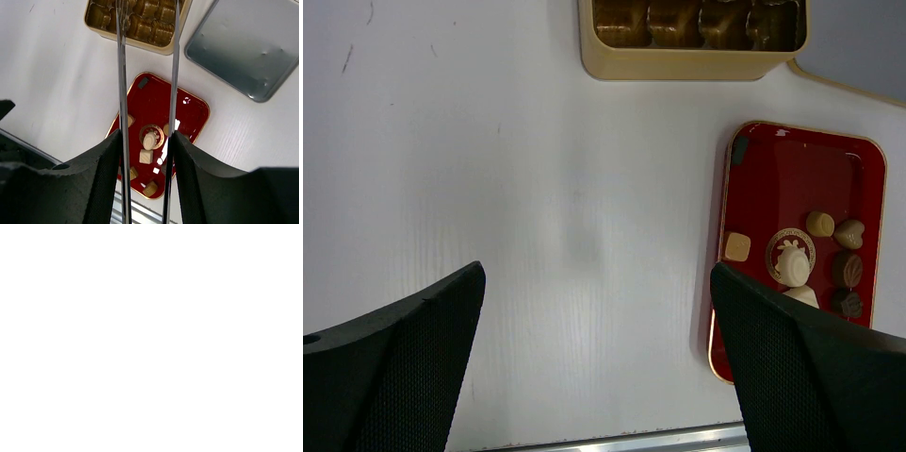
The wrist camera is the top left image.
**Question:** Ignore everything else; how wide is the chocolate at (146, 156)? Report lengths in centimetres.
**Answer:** Looks like 2.8 cm.

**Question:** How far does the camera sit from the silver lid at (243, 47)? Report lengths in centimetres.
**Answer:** It's 34.0 cm away.

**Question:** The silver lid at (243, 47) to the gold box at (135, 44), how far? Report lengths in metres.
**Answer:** Looks like 0.203 m.

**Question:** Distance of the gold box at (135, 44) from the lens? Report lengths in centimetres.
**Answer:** Close to 35.7 cm.

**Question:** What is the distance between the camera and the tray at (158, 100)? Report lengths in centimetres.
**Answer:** Looks like 38.4 cm.

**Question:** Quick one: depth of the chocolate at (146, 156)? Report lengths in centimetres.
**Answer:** Depth: 38.4 cm.

